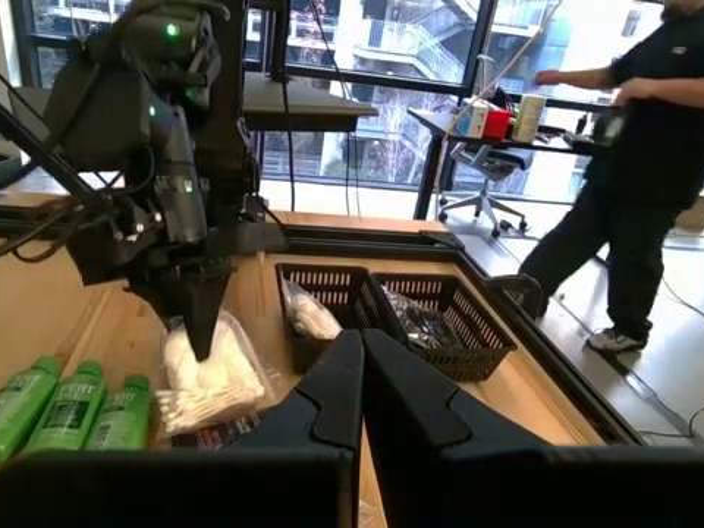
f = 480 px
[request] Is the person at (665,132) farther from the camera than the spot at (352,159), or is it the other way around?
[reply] The spot at (352,159)
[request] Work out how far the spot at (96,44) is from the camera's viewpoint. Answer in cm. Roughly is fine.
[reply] 29 cm
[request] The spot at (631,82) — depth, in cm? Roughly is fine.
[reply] 171 cm
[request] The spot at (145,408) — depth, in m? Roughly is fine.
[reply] 0.37 m
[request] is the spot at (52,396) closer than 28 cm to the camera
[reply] No
